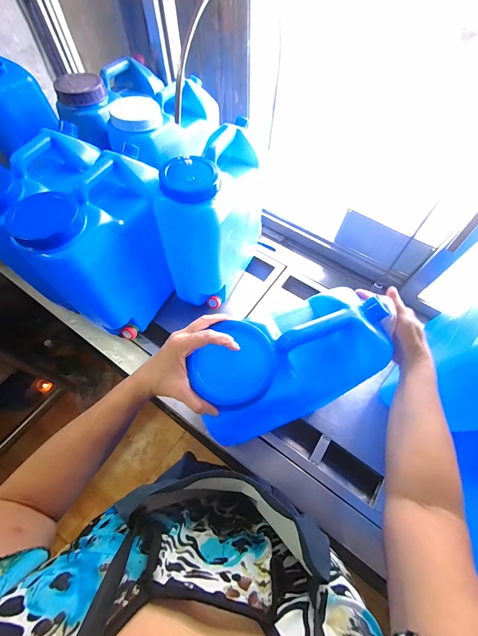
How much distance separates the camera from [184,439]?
1.343m

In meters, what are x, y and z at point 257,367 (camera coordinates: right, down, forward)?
(0.025, 0.065, 0.359)

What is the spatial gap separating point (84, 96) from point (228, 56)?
2.303 ft

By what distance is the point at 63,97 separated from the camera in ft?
2.436

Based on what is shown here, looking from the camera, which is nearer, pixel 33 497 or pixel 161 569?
pixel 161 569

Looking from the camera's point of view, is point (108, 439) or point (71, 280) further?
point (71, 280)

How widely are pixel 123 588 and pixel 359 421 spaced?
27.66 inches

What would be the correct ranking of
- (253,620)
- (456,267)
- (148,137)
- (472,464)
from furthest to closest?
(456,267), (148,137), (472,464), (253,620)

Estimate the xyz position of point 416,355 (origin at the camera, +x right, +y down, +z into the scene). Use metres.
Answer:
(0.272, 0.057, 0.420)

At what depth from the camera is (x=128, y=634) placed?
0.541 ft

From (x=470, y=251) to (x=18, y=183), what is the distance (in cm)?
180.9

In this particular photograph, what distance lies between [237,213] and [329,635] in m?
0.650

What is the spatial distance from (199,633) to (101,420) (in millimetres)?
235

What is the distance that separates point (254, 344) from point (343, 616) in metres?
0.260

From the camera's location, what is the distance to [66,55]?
1106 mm

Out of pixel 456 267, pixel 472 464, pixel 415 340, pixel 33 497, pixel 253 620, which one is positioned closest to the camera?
pixel 253 620

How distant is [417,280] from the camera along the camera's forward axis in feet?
2.769

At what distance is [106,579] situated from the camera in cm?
18.9

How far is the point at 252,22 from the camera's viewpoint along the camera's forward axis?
98.8 cm

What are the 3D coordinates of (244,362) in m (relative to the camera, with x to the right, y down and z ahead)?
(0.007, 0.059, 0.364)

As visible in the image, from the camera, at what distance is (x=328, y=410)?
0.768 metres

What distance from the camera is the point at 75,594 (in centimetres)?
18.1

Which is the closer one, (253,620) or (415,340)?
(253,620)
